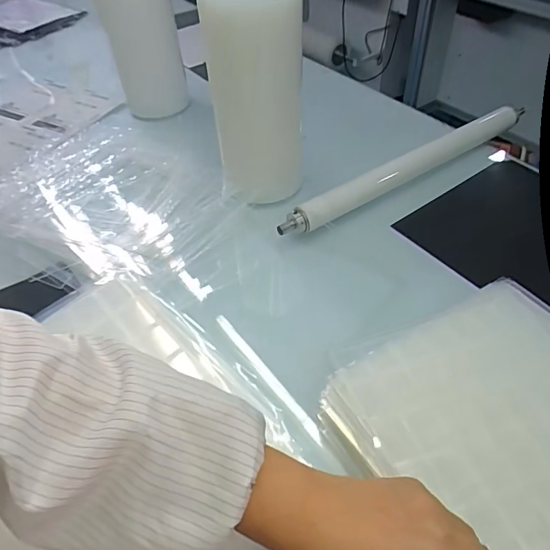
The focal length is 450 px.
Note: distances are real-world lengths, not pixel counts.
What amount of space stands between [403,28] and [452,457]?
2.51 metres

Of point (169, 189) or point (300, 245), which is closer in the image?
point (300, 245)

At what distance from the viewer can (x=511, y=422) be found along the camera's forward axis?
1.301 feet

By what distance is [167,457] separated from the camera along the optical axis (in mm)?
246

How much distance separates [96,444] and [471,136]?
0.82 meters

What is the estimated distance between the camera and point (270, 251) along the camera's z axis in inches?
25.23

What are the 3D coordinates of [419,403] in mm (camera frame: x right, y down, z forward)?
(130, 115, 405)

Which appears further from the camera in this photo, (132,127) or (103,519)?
(132,127)

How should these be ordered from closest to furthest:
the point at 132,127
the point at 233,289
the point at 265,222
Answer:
1. the point at 233,289
2. the point at 265,222
3. the point at 132,127

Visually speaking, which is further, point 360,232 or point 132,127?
point 132,127

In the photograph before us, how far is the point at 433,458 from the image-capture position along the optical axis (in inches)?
14.44

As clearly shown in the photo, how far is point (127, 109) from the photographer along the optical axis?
38.80 inches

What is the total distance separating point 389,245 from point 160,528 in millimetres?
516

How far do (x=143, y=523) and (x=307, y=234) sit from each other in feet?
1.60

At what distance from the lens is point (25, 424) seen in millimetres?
227

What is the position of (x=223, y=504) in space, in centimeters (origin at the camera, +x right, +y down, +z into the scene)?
(-2.7, 12.2, 24.0)

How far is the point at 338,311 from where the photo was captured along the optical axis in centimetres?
60.1

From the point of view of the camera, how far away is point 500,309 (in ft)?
1.61

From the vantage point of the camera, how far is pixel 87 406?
251 mm

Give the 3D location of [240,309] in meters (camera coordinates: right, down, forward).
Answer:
(-0.047, 0.047, 0.607)

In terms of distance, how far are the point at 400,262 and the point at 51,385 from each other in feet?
1.67

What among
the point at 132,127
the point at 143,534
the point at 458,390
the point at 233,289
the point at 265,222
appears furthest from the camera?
the point at 132,127

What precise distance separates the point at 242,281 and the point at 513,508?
398 mm
